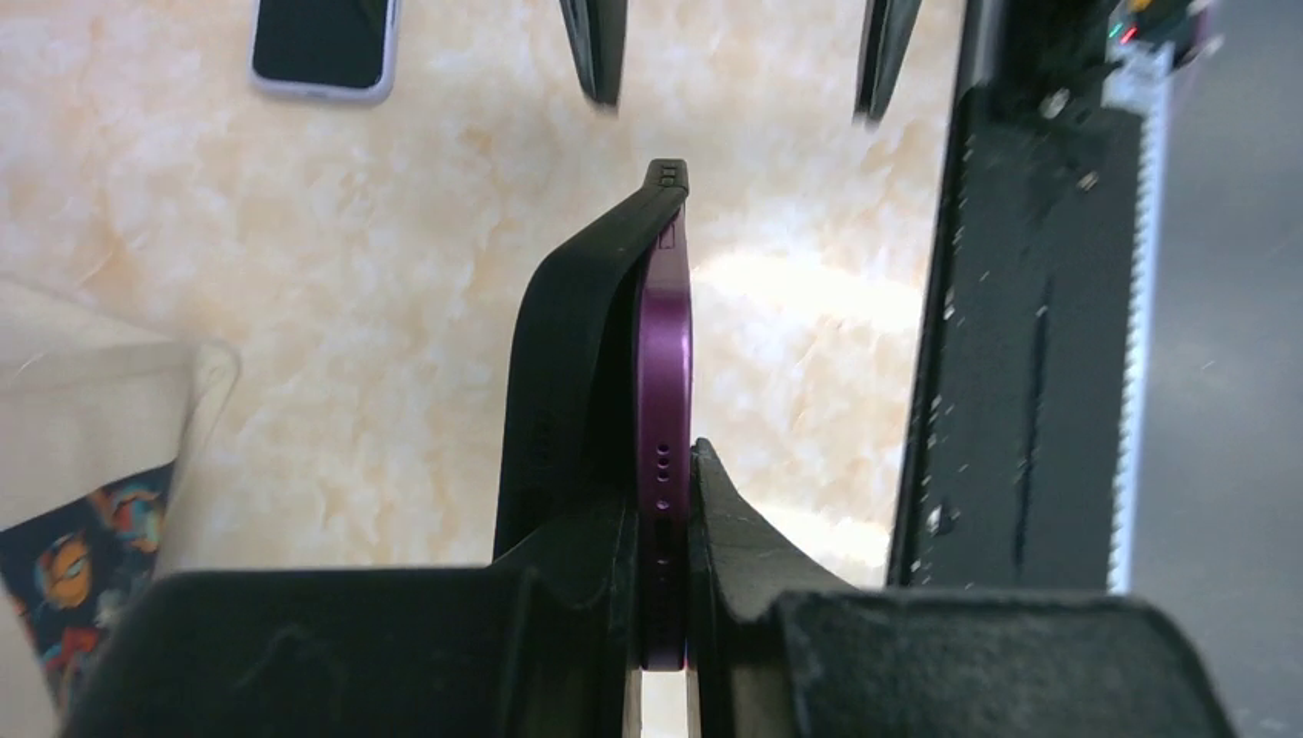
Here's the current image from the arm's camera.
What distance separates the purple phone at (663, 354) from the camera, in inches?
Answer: 3.6
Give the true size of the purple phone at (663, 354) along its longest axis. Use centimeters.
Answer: 7.7
